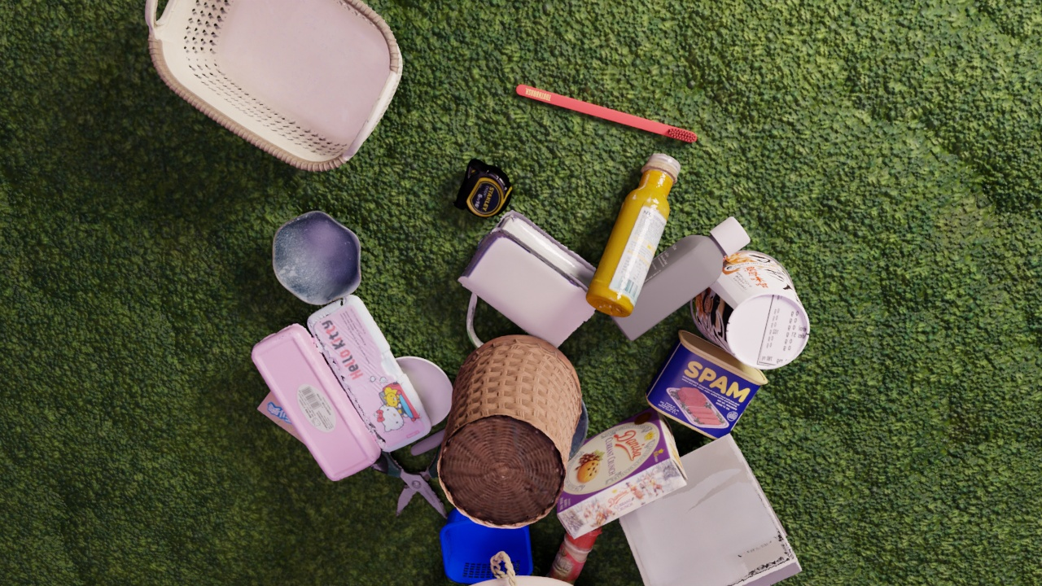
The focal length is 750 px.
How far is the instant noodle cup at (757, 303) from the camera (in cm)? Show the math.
Endpoints: (717, 279), (804, 348)
Physical span ~ 12.6 cm
Span in pixels = sqrt((804 - 717)**2 + (348 - 279)**2) = 111 px
Distance from the camera = focal length * physical span / span in pixels = 750 * 12.6 / 111 = 85.1 cm
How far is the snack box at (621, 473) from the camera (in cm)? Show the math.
Endpoints: (556, 506), (676, 446)
Physical span ~ 16.0 cm
Span in pixels = sqrt((676 - 556)**2 + (506 - 446)**2) = 134 px
Distance from the camera = focal length * physical span / span in pixels = 750 * 16.0 / 134 = 89.6 cm
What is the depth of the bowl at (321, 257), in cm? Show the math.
Endpoints: (316, 211), (316, 305)
Physical span ~ 11.3 cm
Span in pixels = 305 - 211 = 94 px
Distance from the camera = focal length * physical span / span in pixels = 750 * 11.3 / 94 = 90.2 cm
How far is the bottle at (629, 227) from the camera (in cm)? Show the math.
Endpoints: (669, 155), (605, 314)
Physical span ~ 18.8 cm
Span in pixels = sqrt((669 - 605)**2 + (314 - 155)**2) = 171 px
Distance from the camera = focal length * physical span / span in pixels = 750 * 18.8 / 171 = 82.5 cm
